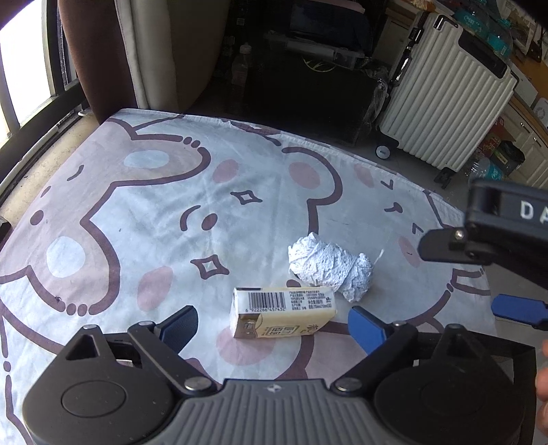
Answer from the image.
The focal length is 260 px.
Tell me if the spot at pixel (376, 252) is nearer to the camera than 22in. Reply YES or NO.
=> YES
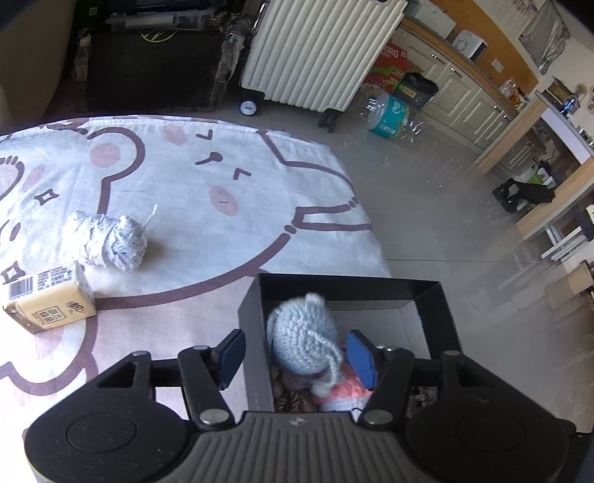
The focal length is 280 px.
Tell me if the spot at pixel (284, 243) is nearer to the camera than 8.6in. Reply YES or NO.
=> NO
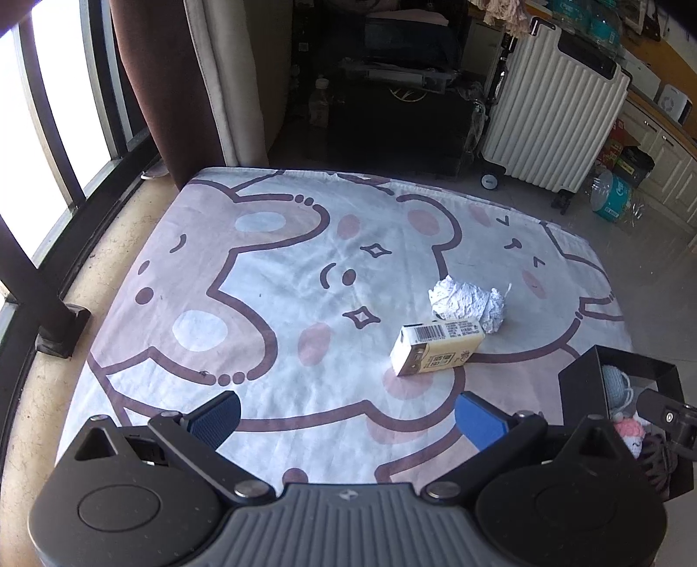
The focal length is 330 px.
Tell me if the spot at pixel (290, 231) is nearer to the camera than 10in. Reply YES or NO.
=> NO
